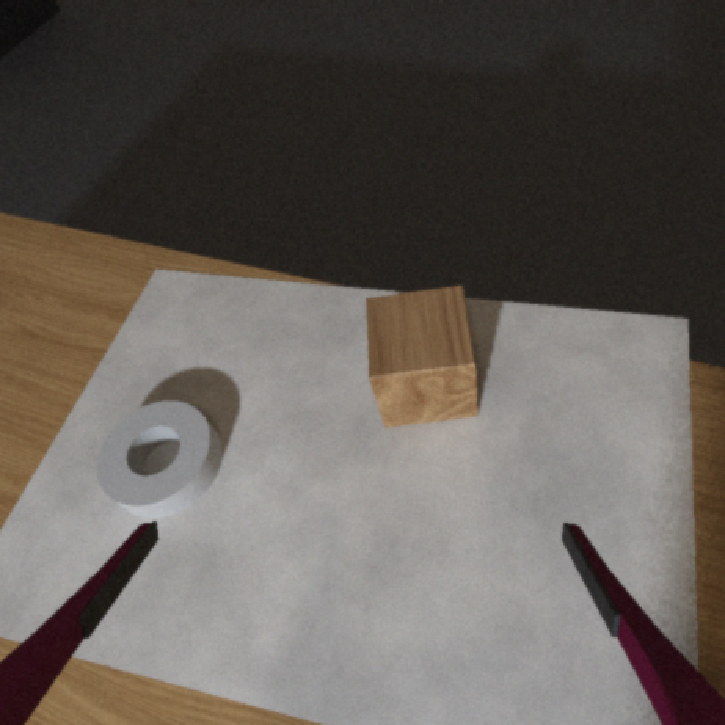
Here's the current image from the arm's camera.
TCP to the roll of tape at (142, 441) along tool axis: 22 cm.
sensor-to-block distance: 31 cm.
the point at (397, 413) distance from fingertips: 21 cm.
